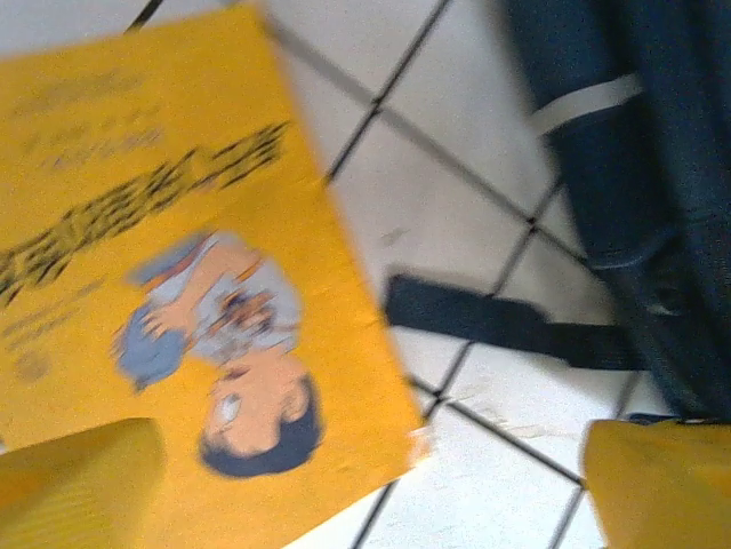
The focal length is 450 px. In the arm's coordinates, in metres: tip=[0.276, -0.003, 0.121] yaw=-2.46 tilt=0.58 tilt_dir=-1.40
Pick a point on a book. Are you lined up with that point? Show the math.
Book: at (150, 287)
Spot straight below the gripper: (296, 369)
Offset right in the image ≈ -0.056 m
Offset up in the image ≈ 0.033 m
Image right, in the arm's axes = (cos(yaw), sin(yaw)) = (cos(-2.46), sin(-2.46)) = (-0.777, -0.630)
Image up, in the arm's axes = (-sin(yaw), cos(yaw)) = (0.630, -0.777)
Move = offset right × image right + offset up × image up = -0.056 × (-0.777, -0.630) + 0.033 × (0.630, -0.777) = (0.064, 0.010) m
Goal = tip + move = (0.276, -0.003) + (0.064, 0.010) = (0.340, 0.007) m
Distance to move = √(0.064² + 0.010²) = 0.065 m
Lined up (within 0.02 m)? 0.065 ≥ 0.02, so no
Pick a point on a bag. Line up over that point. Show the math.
Bag: at (651, 172)
Spot straight below the gripper: (296, 369)
Offset right in the image ≈ 0.152 m
Offset up in the image ≈ 0.085 m
Image right, in the arm's axes = (cos(yaw), sin(yaw)) = (cos(-2.46), sin(-2.46)) = (-0.777, -0.630)
Image up, in the arm's axes = (-sin(yaw), cos(yaw)) = (0.630, -0.777)
Move = offset right × image right + offset up × image up = 0.152 × (-0.777, -0.630) + 0.085 × (0.630, -0.777) = (-0.065, -0.162) m
Goal = tip + move = (0.276, -0.003) + (-0.065, -0.162) = (0.211, -0.165) m
Distance to move = √((-0.065)² + (-0.162)²) = 0.175 m
Lined up before the move (within 0.02 m)? 0.175 ≥ 0.02, so no
